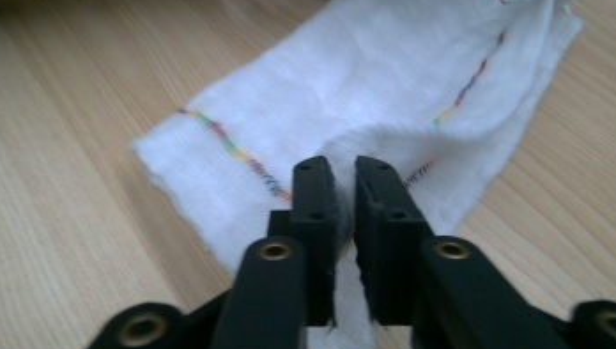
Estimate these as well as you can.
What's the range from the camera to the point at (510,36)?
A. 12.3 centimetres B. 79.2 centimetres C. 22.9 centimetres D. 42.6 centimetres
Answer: C
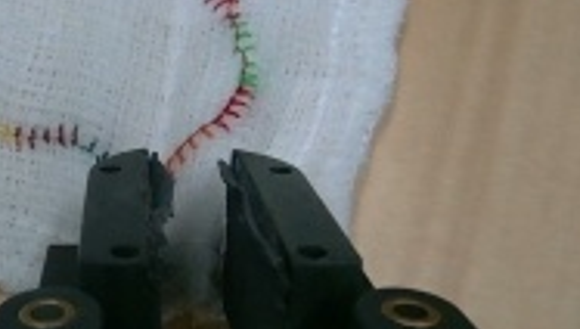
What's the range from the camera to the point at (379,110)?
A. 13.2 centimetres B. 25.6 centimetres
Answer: A
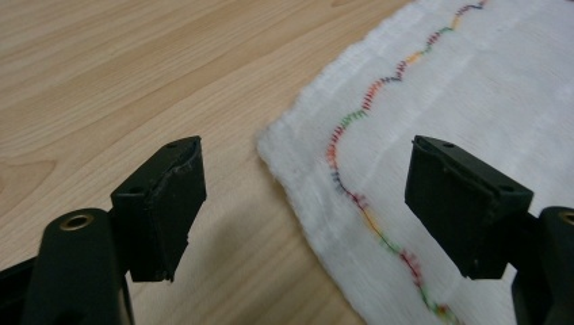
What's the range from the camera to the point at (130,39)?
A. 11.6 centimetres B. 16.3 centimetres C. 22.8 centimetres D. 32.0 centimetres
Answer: B
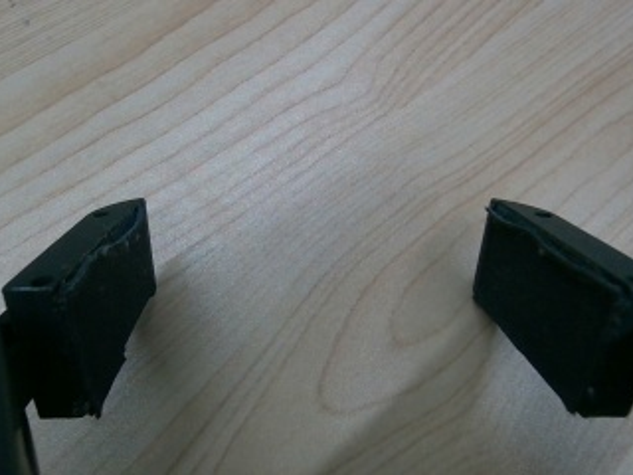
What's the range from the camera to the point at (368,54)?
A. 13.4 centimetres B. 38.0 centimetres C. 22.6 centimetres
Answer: A
